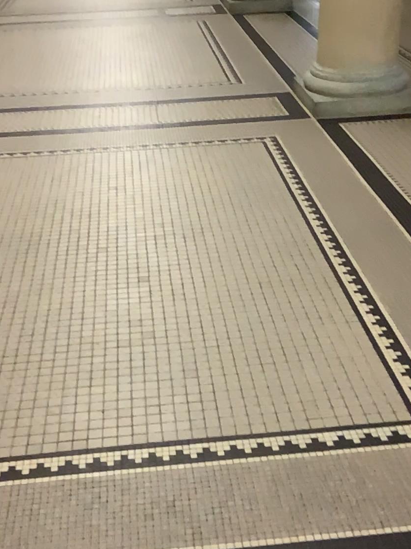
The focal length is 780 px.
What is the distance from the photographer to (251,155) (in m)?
4.47

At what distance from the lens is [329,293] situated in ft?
10.0

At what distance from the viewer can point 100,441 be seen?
2.31 metres

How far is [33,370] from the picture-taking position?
2.65 m

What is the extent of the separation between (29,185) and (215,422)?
88.8 inches

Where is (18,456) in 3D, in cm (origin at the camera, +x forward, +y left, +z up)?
(226, 54, -52)

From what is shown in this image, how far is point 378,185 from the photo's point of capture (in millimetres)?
4014

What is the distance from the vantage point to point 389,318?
2864mm

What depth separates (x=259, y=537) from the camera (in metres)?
1.96

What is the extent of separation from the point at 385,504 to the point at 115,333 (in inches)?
46.7

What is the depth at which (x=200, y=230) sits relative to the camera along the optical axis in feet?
11.8

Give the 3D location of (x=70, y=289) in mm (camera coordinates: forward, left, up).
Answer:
(3156, 543, -59)

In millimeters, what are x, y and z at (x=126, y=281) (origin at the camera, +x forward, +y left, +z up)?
(3192, 323, -30)

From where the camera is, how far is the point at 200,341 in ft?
9.14
